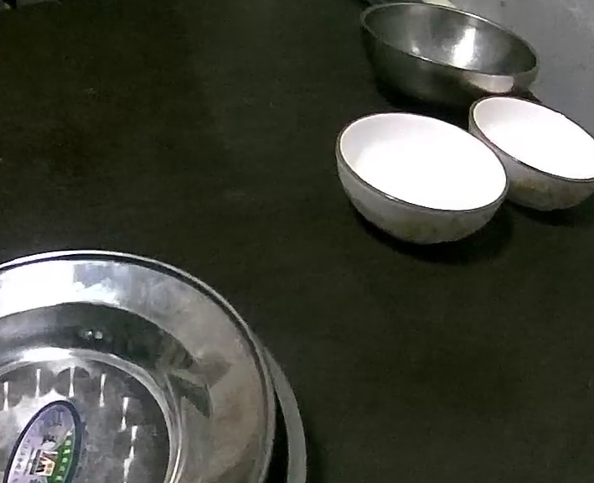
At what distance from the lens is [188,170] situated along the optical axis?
1.141 feet

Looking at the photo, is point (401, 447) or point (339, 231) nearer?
point (401, 447)

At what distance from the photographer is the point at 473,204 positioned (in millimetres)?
303

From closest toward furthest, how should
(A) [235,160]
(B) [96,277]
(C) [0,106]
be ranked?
(B) [96,277], (A) [235,160], (C) [0,106]

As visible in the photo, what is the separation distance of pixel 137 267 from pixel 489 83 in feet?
0.88

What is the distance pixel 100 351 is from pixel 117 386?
16 mm

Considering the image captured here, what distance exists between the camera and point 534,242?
330 millimetres

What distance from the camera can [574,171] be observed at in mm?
347

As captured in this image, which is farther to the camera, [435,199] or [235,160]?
[235,160]

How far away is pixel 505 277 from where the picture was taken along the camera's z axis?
1.001ft

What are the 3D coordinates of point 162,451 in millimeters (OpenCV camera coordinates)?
(-39, 62, 173)

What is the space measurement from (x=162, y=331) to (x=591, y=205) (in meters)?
0.29

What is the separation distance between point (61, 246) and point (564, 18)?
391 mm

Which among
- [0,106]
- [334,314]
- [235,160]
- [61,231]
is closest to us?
[334,314]

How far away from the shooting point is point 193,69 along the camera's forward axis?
0.45 metres

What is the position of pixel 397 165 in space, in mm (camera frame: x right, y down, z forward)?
(54, -41, 327)

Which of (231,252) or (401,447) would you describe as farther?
(231,252)

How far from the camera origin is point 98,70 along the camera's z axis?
0.45 meters

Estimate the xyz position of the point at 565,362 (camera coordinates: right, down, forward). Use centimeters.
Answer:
(12.6, 4.9, 26.6)

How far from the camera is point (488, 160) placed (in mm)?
319

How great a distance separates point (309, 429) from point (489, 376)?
0.279 ft

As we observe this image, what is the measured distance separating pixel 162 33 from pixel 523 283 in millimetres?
363

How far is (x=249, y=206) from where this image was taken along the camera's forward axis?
0.33 metres
